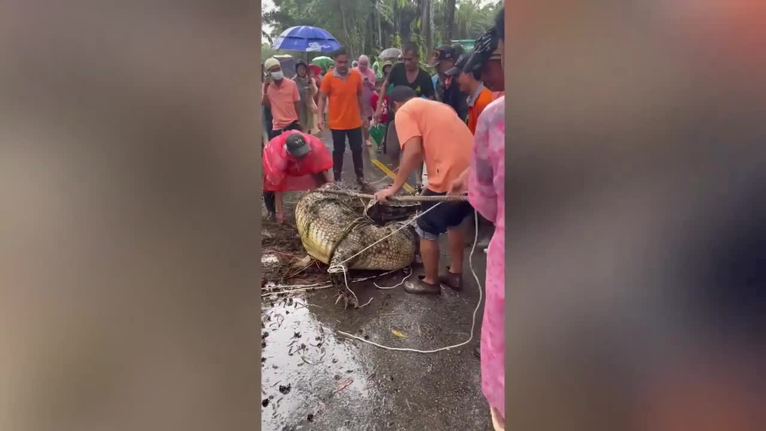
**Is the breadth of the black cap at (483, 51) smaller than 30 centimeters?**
Yes

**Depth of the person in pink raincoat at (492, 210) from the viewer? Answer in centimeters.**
It's about 187.1 centimeters away.

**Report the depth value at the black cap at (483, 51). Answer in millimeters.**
2996 millimeters or so.

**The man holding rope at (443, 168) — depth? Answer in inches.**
The man holding rope at (443, 168) sits about 141.3 inches away.

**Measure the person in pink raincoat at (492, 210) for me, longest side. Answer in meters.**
Looks like 1.385 meters.

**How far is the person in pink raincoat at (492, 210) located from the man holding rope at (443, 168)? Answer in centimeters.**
174.3 centimeters or so.

